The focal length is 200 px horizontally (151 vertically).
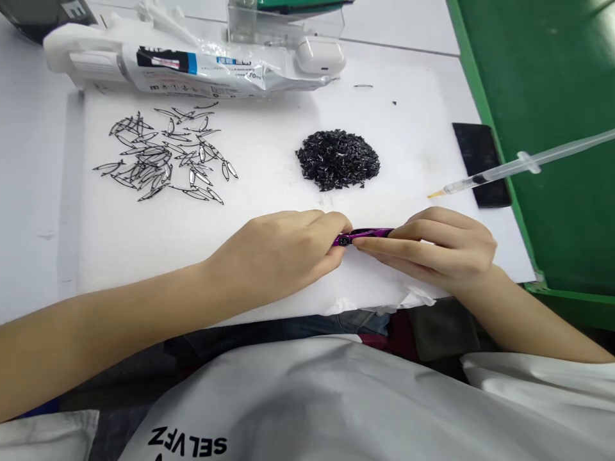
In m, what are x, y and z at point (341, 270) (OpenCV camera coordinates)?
(0.031, 0.052, 0.204)

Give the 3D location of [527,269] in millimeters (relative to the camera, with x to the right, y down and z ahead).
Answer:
(285, 68, 321)

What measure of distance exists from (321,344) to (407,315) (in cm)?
58.7

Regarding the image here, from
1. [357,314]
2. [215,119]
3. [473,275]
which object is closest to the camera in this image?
[473,275]

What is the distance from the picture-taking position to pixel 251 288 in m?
0.11

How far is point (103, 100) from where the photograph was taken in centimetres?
15.8

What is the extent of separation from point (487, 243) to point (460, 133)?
0.810 ft

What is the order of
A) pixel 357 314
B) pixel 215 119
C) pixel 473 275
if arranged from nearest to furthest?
pixel 473 275 → pixel 215 119 → pixel 357 314

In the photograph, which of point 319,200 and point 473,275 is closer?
point 473,275

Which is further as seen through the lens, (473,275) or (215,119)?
(215,119)

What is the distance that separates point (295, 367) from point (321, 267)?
22.5cm

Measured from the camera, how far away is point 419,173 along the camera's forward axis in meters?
0.26

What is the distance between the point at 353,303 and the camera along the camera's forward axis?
200 mm

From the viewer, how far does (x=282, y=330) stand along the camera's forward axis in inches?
13.20

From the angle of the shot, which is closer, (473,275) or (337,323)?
(473,275)

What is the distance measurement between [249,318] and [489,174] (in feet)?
0.90

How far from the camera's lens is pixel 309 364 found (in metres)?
0.26

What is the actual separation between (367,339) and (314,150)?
0.39 meters

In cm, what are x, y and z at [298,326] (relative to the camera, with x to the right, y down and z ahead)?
(-1.7, 21.7, 34.6)

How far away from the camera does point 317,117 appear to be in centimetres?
23.2

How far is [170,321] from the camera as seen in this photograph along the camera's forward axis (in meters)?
0.10

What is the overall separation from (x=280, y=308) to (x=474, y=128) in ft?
1.28

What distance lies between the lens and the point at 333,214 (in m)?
0.15
